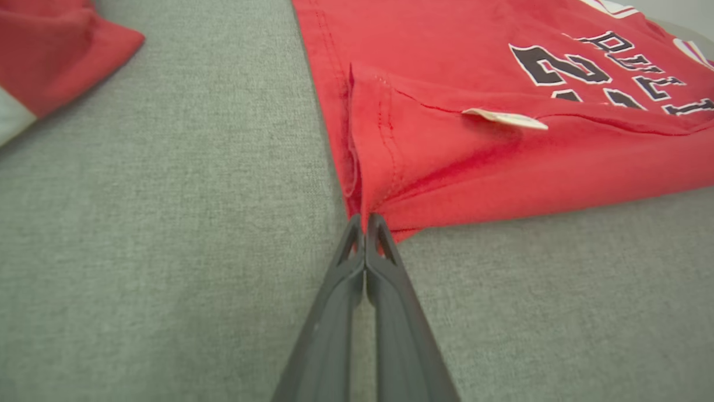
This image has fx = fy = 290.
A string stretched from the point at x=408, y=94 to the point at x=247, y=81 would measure 8.4 centimeters.
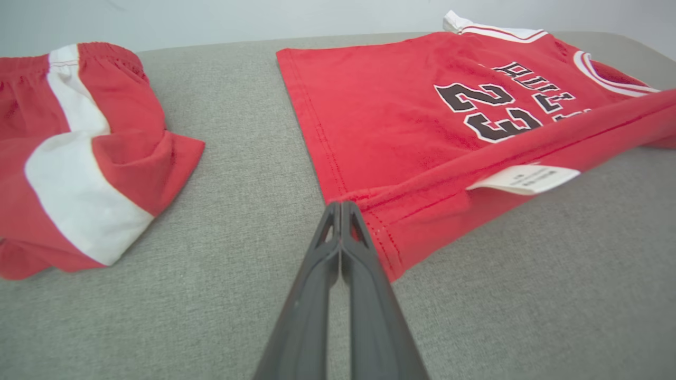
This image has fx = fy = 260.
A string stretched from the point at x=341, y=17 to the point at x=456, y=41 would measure 28.5 centimeters.
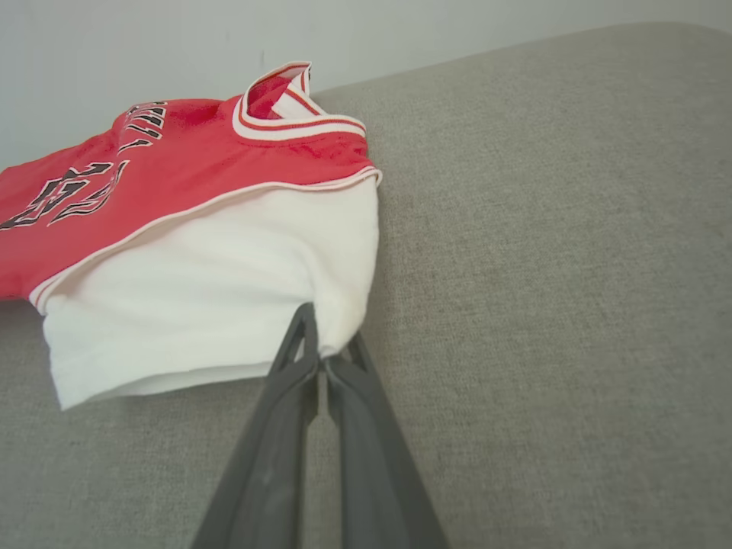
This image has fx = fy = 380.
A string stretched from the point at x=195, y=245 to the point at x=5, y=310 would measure 14.8 centimeters.
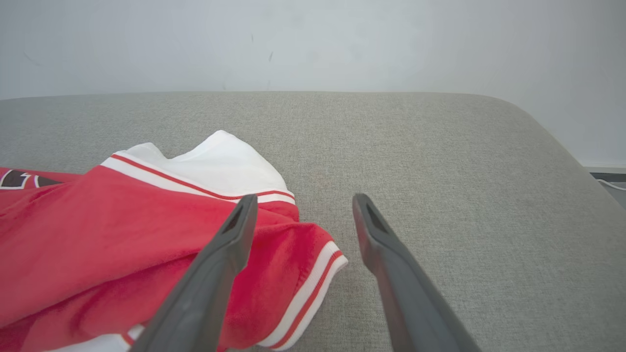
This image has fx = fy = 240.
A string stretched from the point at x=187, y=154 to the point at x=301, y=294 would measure 18.9 centimeters.
